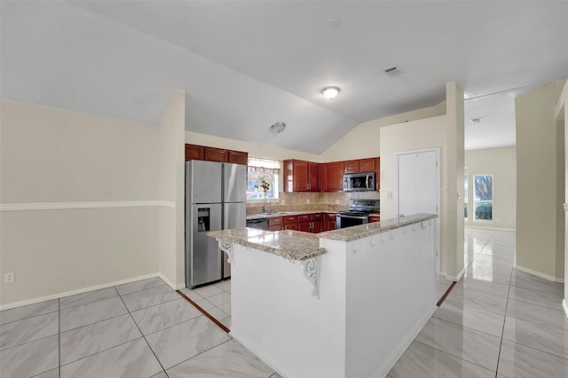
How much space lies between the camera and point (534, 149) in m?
4.00

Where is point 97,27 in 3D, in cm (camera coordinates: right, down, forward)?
(-185, -159, 247)

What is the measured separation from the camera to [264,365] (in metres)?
1.92

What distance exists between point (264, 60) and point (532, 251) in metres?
5.07

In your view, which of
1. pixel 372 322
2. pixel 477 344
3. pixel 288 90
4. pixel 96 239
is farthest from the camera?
pixel 288 90

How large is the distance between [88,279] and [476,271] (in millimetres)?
5858

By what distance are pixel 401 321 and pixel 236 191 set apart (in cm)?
272

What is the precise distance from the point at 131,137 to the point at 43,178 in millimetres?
1141

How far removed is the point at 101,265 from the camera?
347cm

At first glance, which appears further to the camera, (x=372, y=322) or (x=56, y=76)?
(x=56, y=76)

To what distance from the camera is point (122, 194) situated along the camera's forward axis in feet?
12.0

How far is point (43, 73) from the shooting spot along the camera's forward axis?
2.74m

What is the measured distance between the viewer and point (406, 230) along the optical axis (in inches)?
87.2

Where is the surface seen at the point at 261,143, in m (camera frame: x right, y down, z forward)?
(-0.50, -1.00, 5.50)

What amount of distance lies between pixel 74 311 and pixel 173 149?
2.20 m

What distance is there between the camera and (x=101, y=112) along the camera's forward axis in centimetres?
340

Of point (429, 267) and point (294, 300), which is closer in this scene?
point (294, 300)

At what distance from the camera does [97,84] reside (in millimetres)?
3061

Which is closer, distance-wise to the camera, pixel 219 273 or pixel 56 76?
pixel 56 76

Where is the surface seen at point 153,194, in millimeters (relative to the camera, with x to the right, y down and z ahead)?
(-2053, 91, 3955)

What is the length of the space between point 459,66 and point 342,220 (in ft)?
11.0

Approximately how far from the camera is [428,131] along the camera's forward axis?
13.4 feet

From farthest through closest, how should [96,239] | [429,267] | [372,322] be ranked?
1. [96,239]
2. [429,267]
3. [372,322]
